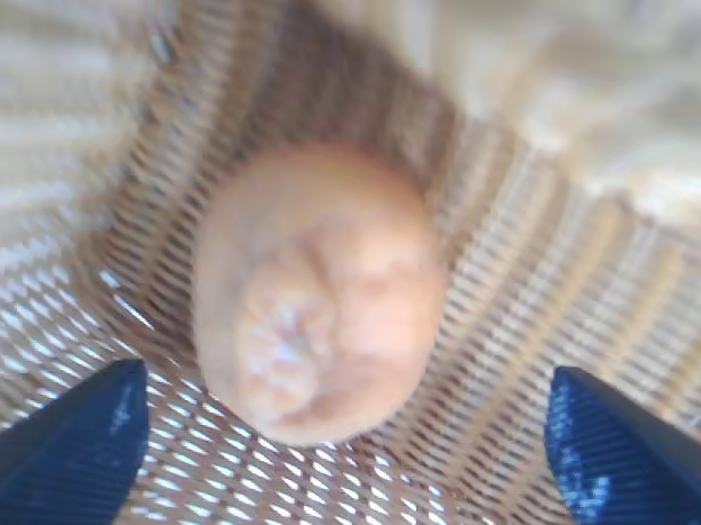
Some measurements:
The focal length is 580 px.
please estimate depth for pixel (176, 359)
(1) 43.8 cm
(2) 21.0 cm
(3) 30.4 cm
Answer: (2)
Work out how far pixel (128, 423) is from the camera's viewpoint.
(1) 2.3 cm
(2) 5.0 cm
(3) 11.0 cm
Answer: (3)
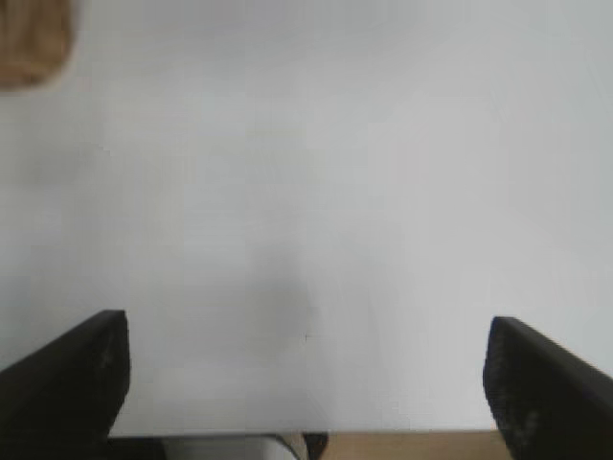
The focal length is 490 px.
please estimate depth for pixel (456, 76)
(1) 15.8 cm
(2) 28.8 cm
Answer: (2)
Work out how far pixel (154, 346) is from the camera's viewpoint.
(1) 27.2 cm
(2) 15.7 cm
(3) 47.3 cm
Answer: (1)
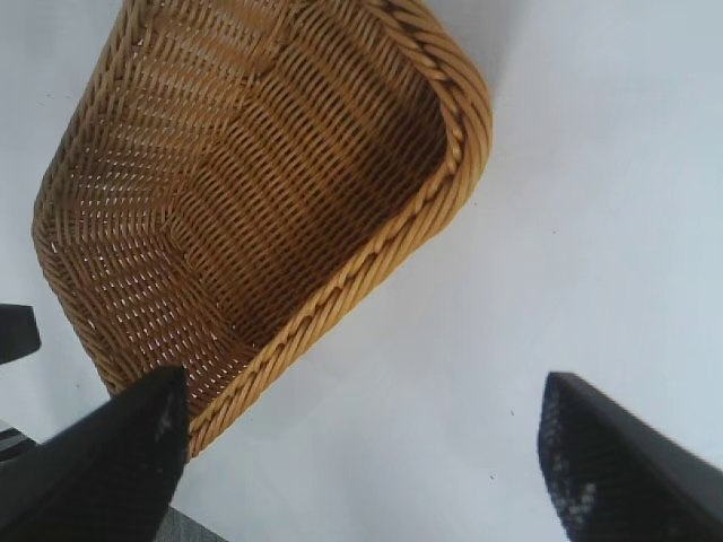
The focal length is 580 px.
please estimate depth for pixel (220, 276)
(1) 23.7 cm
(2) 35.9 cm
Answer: (2)
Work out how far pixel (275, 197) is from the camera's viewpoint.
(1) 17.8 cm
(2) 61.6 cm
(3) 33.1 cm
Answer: (3)
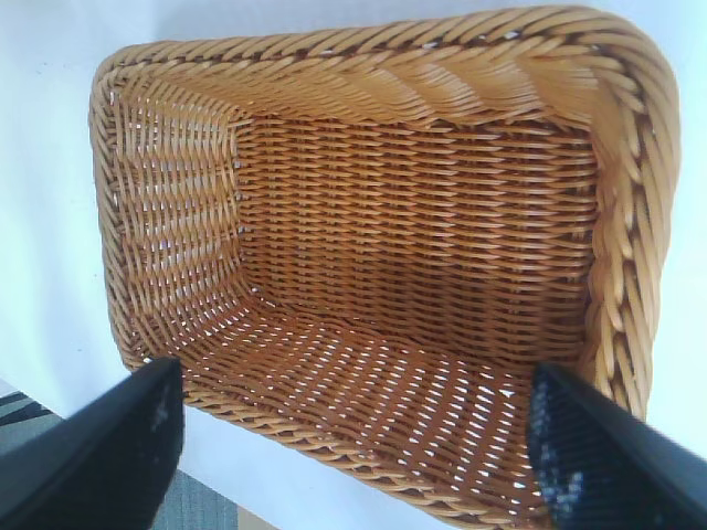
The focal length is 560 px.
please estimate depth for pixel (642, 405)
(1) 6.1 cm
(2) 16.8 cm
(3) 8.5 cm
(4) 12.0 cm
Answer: (2)
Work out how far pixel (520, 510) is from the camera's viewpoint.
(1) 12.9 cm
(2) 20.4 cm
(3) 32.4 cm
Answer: (2)
